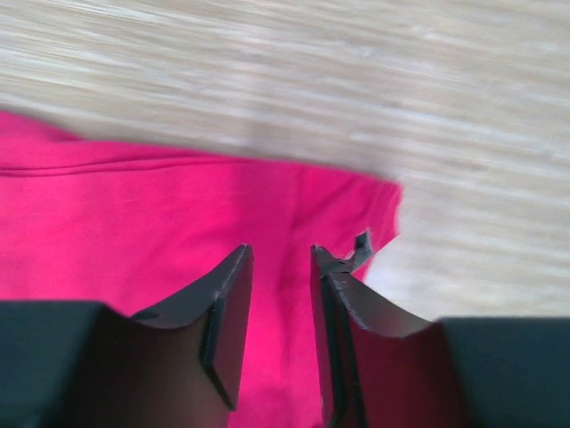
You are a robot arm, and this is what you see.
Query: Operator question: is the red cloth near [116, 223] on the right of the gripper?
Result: no
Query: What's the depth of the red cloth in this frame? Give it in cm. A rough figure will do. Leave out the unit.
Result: 20
